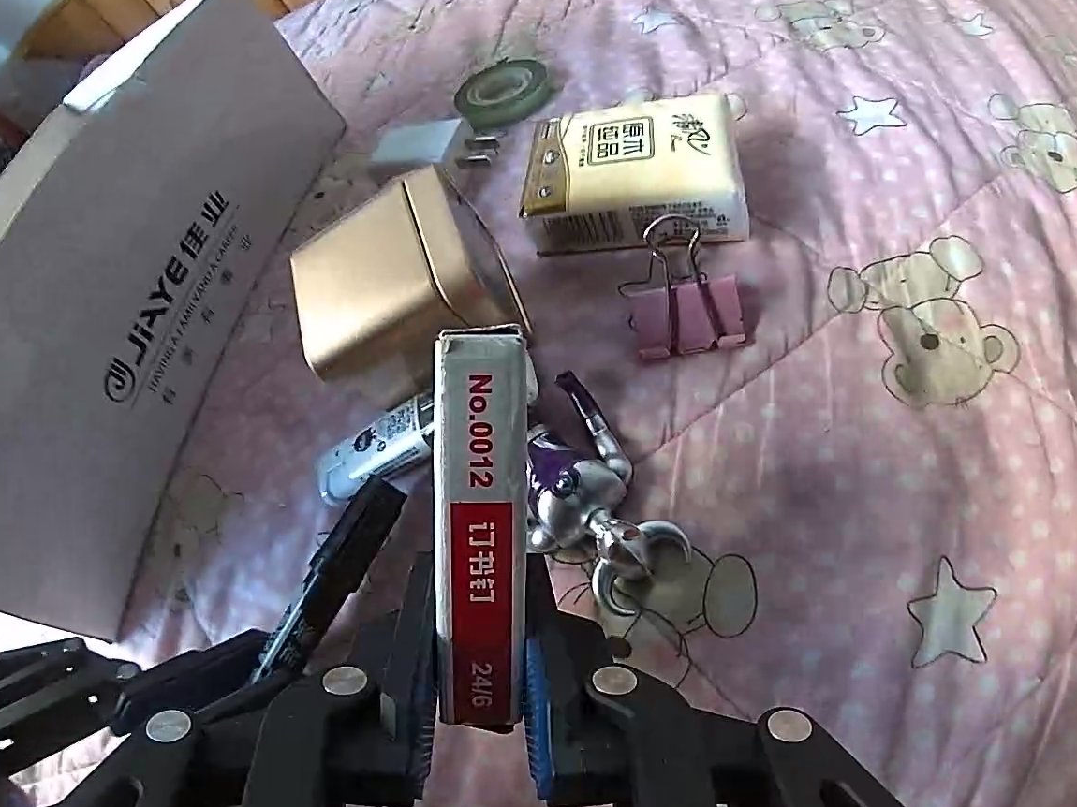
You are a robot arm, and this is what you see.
A gripper closing on the box at (x=478, y=366) needs an opening of about 0.6 in.
